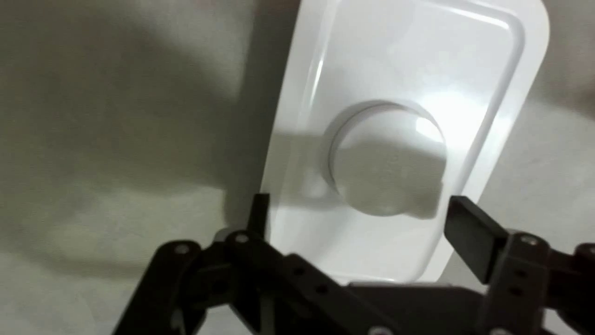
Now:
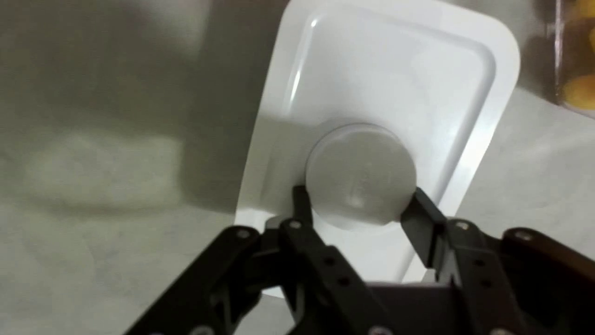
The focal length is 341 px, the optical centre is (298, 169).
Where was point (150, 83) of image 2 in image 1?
[166, 123]
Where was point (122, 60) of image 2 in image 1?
[135, 98]
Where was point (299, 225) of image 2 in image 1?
on the gripper
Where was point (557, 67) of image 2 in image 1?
out of view
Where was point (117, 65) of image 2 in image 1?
[129, 104]
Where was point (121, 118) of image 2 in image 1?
[131, 163]
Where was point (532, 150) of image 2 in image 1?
out of view
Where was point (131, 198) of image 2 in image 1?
[140, 252]
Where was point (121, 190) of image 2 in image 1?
[129, 243]
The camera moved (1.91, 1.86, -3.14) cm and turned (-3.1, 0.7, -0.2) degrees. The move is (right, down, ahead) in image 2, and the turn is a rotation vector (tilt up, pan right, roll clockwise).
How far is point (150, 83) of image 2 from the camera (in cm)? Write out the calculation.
In image 1: (166, 123)
Lens distortion: small
Corrected for the turn = (166, 123) rotated by (3.1, -0.7, 0.2) degrees = (160, 103)
Parallax in y = 103 - 83 = 20 px
Pixels from centre = 103 - 169 = -66 px
Depth = (focal length × move down - pixels from centre × move ahead) / parallax = (341 × 1.86 - (-66) × (-3.14)) / 20 = (634.26 - 207.24) / 20 = 427.02 / 20 = 21.4 cm
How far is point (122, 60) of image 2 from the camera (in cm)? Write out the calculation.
In image 1: (135, 98)
Lens distortion: small
Corrected for the turn = (135, 98) rotated by (3.1, -0.7, 0.2) degrees = (128, 77)
Parallax in y = 77 - 60 = 17 px
Pixels from centre = 77 - 169 = -92 px
Depth = (focal length × move down - pixels from centre × move ahead) / parallax = (341 × 1.86 - (-92) × (-3.14)) / 17 = (634.26 - 288.88) / 17 = 345.38 / 17 = 20.3 cm
